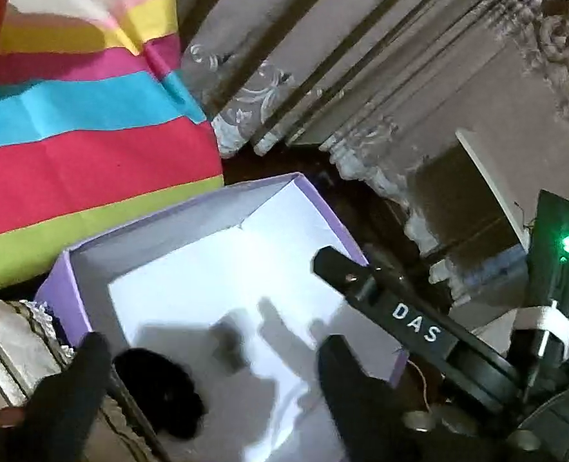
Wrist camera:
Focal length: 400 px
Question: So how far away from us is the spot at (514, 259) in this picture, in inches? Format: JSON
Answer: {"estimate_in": 64.9}

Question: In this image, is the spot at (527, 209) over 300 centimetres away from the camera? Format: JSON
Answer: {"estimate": false}

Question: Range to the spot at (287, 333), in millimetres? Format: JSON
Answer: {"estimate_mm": 460}

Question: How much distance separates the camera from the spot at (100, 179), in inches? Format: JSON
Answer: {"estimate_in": 10.6}

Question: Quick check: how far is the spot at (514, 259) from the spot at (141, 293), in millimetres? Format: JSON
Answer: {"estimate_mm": 1791}

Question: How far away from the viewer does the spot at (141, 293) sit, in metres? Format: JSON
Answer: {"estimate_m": 0.352}

